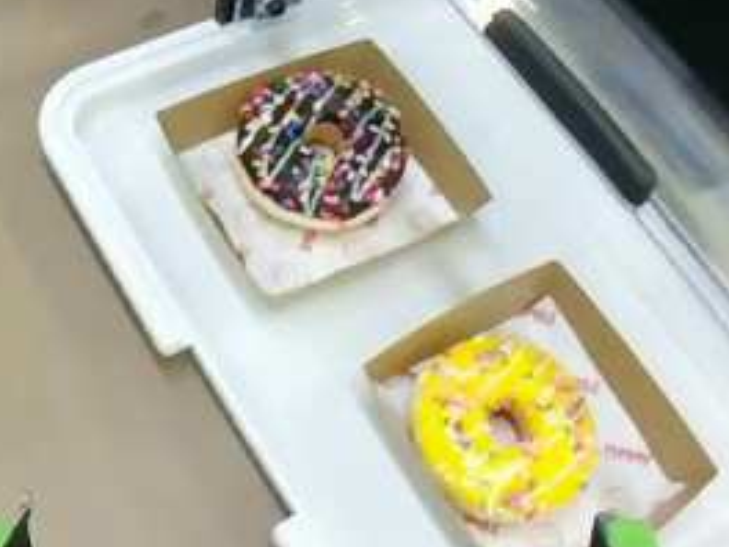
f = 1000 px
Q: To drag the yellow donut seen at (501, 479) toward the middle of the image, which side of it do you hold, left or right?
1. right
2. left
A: 2
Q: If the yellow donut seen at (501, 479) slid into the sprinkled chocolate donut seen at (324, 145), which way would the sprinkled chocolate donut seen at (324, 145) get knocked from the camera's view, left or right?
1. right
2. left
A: 2
